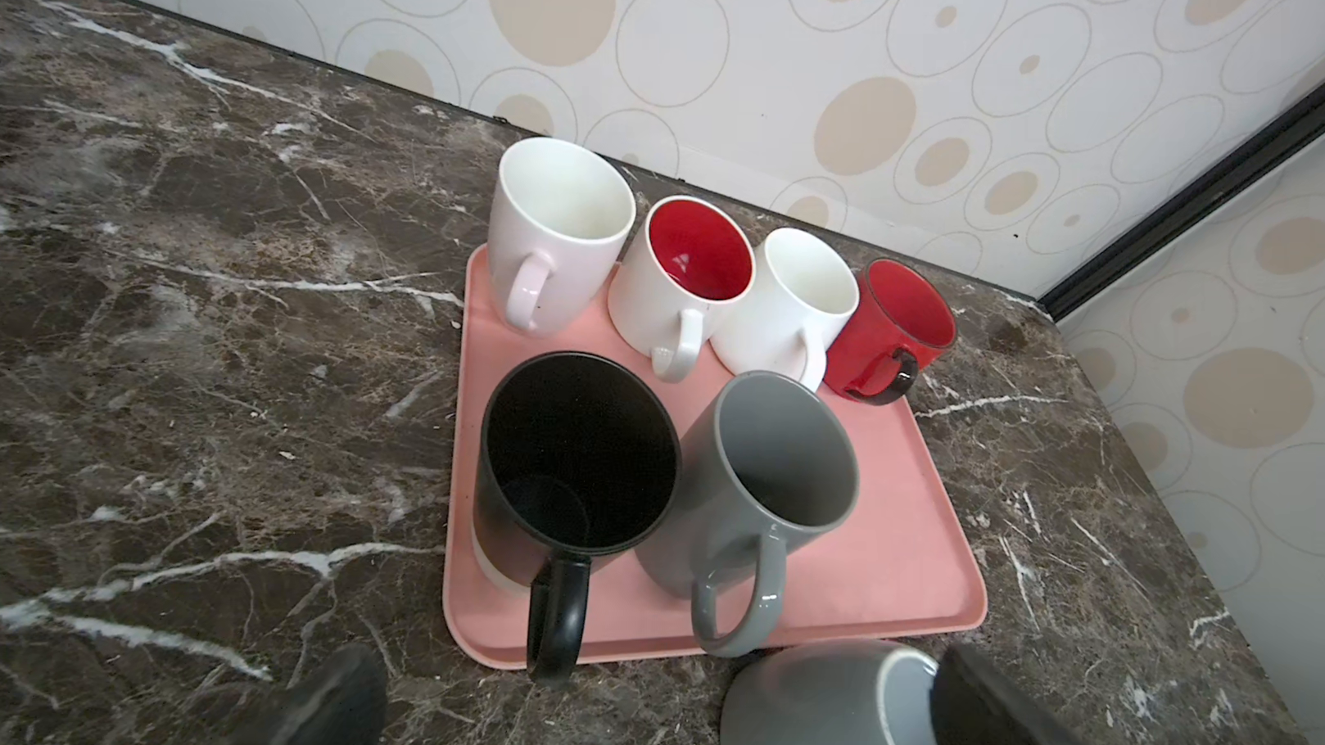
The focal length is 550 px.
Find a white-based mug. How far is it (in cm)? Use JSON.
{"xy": [565, 201], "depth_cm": 35.4}
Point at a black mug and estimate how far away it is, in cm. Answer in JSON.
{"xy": [576, 475], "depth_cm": 31.0}
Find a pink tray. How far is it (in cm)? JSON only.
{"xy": [887, 577], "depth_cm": 38.9}
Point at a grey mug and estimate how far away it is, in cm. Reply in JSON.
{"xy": [767, 475], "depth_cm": 31.2}
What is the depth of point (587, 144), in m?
0.560
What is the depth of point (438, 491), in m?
0.302
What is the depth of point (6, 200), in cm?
29.4
